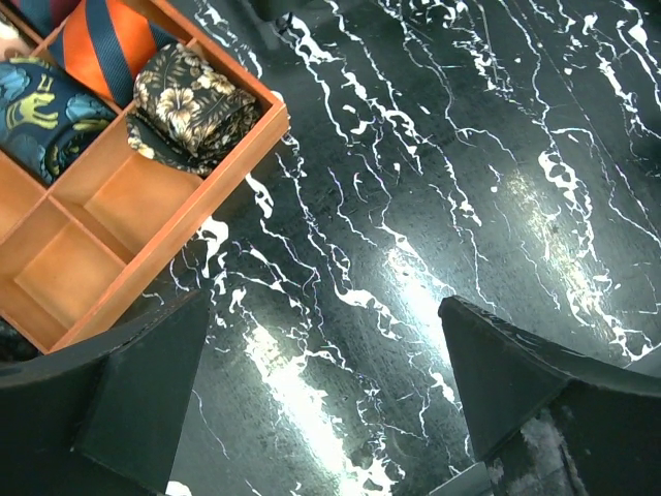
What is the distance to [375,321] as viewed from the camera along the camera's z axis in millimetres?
349

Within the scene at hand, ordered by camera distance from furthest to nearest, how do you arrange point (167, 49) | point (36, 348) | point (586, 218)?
point (586, 218) → point (36, 348) → point (167, 49)

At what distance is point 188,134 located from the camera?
289 mm

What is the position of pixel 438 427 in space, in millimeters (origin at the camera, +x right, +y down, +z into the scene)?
(91, 151, 344)

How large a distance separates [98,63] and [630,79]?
46.0 centimetres

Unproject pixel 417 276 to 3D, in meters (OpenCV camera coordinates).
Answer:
(0.075, 0.022, 0.354)

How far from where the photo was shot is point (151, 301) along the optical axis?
0.344m

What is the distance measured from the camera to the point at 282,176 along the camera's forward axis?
0.356 metres

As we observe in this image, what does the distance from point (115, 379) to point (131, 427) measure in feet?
0.056

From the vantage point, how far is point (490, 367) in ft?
0.356

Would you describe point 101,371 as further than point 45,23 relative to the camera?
No

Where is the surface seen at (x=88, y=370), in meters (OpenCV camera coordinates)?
(-0.049, 0.024, 0.080)

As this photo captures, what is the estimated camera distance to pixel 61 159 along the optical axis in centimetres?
29.8

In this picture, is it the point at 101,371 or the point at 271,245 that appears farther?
the point at 271,245

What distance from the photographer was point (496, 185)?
36.3 centimetres

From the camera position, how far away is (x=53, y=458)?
0.071 metres

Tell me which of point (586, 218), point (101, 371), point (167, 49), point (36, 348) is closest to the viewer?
point (101, 371)

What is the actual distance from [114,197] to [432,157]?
0.924ft

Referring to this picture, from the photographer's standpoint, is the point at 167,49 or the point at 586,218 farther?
the point at 586,218

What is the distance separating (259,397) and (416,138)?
0.265m

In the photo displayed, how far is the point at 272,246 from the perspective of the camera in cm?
35.1

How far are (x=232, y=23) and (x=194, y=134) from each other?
148 mm

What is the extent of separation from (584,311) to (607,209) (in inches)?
3.81
